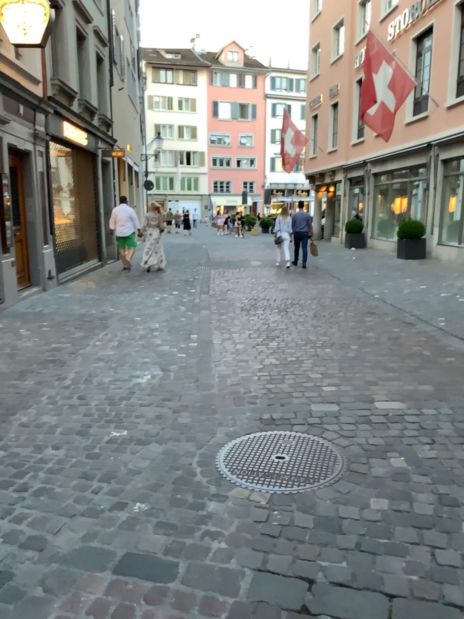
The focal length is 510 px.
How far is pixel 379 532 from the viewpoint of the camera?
85.5 inches

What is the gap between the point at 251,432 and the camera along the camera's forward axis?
10.6ft

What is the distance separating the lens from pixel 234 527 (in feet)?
7.29

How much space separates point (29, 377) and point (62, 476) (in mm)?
1766

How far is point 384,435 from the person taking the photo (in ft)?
10.2

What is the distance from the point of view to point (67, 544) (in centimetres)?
213

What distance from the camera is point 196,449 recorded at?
118 inches

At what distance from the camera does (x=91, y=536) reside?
7.15 feet

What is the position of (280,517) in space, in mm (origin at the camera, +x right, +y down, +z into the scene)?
(221, 963, 2291)

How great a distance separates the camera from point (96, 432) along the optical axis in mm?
3186

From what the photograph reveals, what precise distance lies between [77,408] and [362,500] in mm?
2054

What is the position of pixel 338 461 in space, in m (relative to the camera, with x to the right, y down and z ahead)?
(0.59, 0.87, 2.80)

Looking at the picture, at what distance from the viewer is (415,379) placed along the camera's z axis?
4.15 metres

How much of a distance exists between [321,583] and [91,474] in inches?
53.1

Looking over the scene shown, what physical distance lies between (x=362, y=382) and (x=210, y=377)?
126 centimetres

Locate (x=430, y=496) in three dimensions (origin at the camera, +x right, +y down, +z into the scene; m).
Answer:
(0.96, 0.93, 2.45)

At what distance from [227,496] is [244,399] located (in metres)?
1.37
